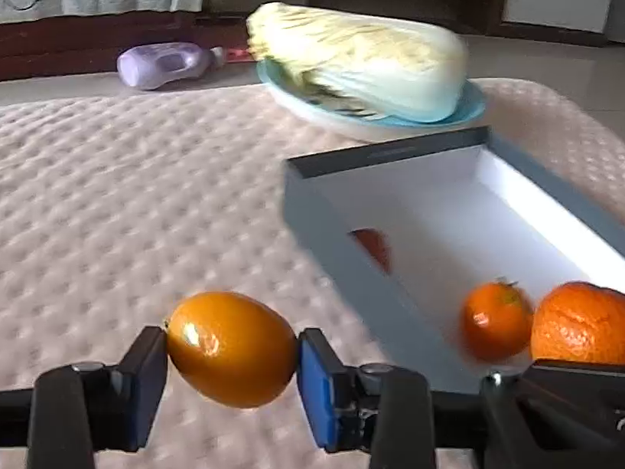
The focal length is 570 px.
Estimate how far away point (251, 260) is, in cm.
32.8
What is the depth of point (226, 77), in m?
1.78
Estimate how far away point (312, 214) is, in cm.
31.5
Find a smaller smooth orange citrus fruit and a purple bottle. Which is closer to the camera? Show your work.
Smaller smooth orange citrus fruit: pixel (232, 348), depth: about 14.2 cm
Purple bottle: pixel (147, 67), depth: about 160.5 cm
Depths: 14.2 < 160.5
Closer to the camera: smaller smooth orange citrus fruit
